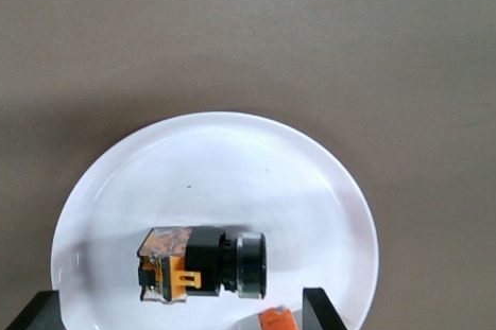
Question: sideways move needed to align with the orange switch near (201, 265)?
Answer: right by 0.008 m

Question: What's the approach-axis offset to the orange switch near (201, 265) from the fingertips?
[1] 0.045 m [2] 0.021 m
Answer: 1

